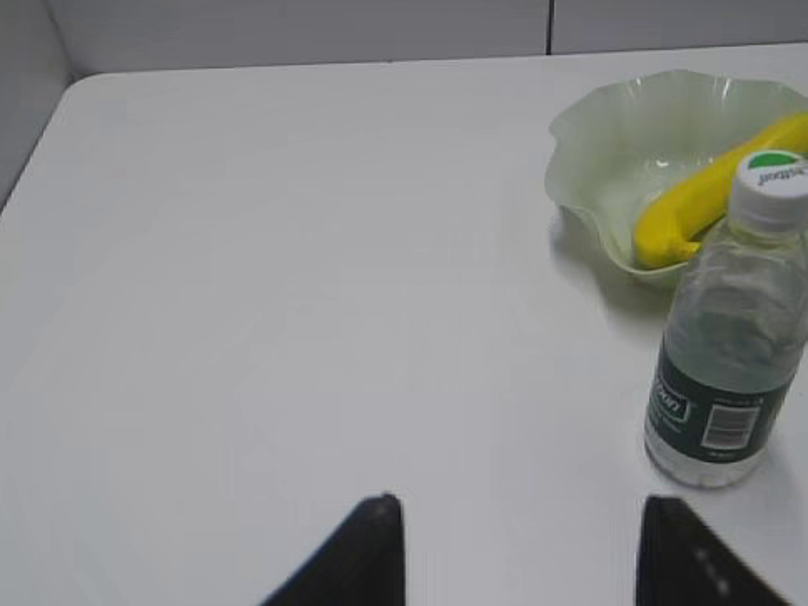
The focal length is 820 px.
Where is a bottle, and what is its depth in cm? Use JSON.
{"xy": [737, 333], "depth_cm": 33.4}
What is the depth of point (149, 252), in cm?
52.0
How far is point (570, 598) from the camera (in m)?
0.36
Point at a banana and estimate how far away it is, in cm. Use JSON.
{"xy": [670, 224], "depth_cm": 47.7}
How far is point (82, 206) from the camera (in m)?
0.55
